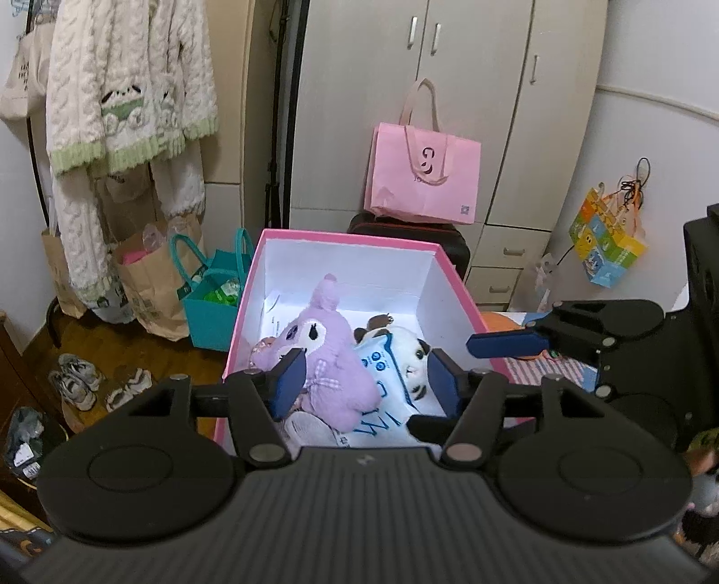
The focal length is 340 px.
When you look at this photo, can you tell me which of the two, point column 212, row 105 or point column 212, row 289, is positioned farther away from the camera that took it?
point column 212, row 289
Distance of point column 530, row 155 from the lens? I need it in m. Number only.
1.030
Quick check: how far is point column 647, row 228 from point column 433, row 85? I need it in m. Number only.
0.791
